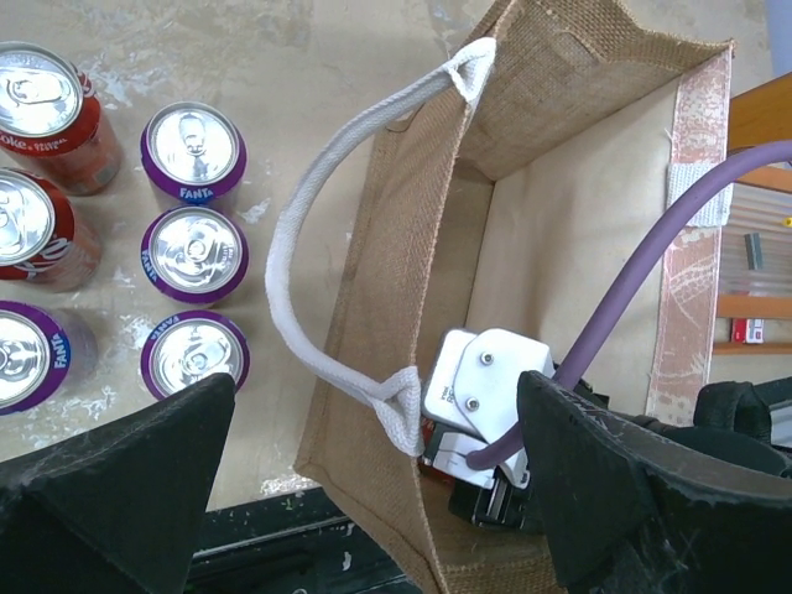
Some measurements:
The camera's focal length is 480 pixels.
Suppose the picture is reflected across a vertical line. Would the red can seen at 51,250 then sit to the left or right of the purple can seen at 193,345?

right

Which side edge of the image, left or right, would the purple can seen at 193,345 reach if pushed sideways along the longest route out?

right

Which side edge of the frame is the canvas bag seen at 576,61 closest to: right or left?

right

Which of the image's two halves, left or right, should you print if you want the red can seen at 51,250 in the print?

left

